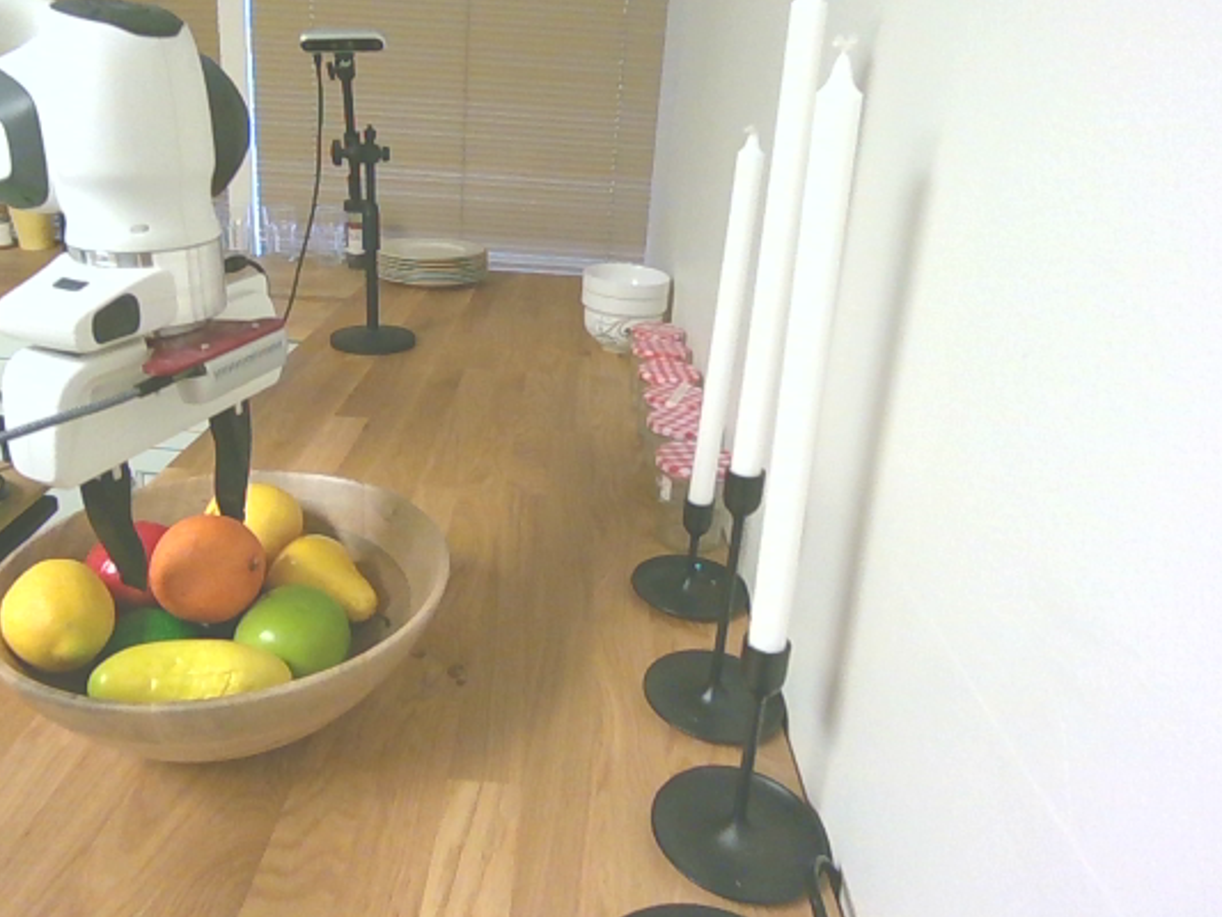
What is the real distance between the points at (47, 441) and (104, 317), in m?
0.07
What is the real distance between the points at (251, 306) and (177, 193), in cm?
11.8
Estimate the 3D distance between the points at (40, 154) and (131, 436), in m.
0.17
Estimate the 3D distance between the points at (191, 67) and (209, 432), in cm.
25.0
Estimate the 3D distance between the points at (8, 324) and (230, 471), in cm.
19.0
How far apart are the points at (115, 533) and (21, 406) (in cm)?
10.8
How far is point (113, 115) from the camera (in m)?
0.48
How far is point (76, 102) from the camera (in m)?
0.48
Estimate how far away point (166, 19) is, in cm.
49.5
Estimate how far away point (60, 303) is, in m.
0.48
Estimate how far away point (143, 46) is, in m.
0.48
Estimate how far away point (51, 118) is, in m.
0.49
